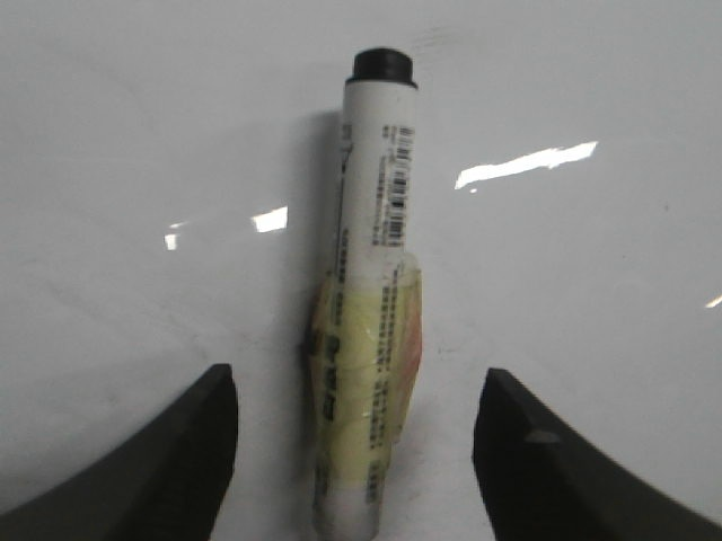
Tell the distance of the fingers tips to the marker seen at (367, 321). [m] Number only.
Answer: 0.019
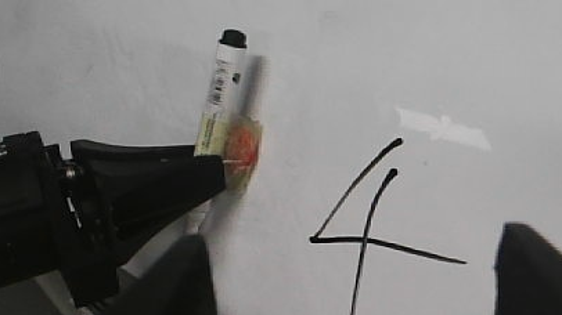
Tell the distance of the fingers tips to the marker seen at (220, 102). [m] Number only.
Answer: 0.278
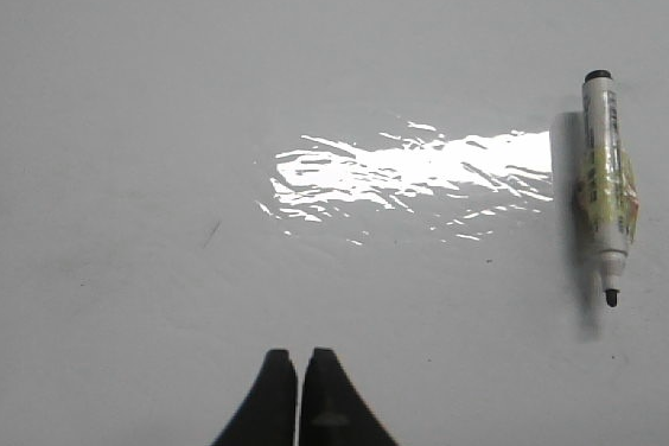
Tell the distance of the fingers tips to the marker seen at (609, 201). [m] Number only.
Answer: 0.226
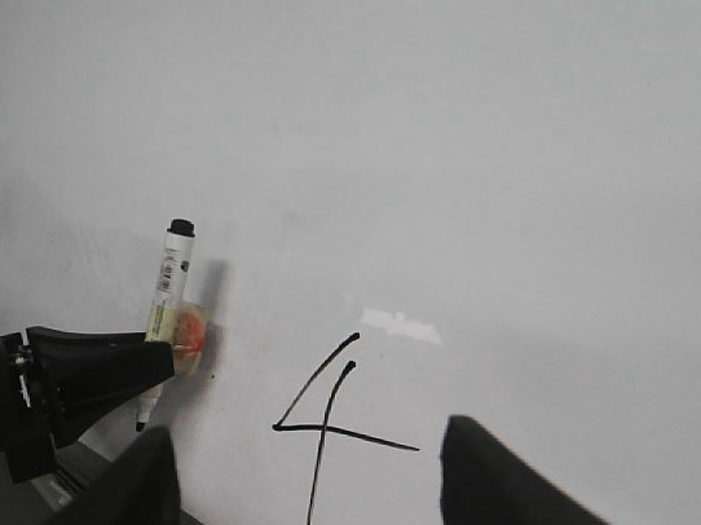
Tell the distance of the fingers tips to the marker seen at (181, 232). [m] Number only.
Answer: 0.260
